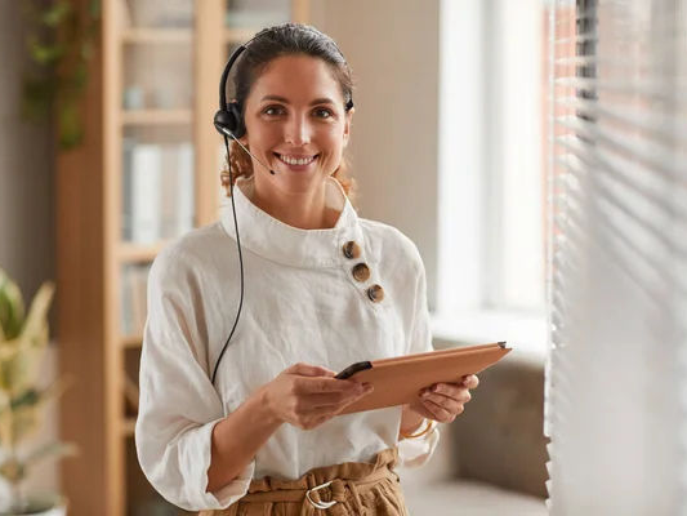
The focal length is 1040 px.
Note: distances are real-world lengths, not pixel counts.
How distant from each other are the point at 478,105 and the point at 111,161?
3.81ft

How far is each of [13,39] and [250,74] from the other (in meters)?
2.26

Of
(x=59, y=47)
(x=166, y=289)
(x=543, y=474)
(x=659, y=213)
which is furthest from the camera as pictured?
(x=59, y=47)

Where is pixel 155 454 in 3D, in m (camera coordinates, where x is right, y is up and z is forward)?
(-0.23, -0.24, 1.27)

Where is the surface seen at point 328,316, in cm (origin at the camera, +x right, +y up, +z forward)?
(-2, -7, 133)

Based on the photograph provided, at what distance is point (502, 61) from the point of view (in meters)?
3.33

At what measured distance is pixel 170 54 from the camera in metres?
3.31

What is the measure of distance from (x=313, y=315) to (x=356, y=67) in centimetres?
215

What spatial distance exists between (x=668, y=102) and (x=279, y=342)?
600 mm

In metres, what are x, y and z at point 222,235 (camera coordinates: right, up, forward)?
(-0.16, 0.03, 1.35)

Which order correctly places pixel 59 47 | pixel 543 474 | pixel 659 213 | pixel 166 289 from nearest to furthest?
1. pixel 659 213
2. pixel 166 289
3. pixel 543 474
4. pixel 59 47

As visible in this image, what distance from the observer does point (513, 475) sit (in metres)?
2.58

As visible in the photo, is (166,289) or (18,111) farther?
(18,111)

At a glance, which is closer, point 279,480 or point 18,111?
point 279,480

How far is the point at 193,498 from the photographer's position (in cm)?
125

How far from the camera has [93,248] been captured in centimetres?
326

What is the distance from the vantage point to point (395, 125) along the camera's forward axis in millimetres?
3272

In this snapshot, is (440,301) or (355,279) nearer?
(355,279)

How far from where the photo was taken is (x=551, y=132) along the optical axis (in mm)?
1285

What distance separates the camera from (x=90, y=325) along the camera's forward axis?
3.28 metres

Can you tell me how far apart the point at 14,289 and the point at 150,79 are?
30.5 inches

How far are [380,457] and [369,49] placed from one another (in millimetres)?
2162

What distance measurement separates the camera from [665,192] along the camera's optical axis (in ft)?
2.90
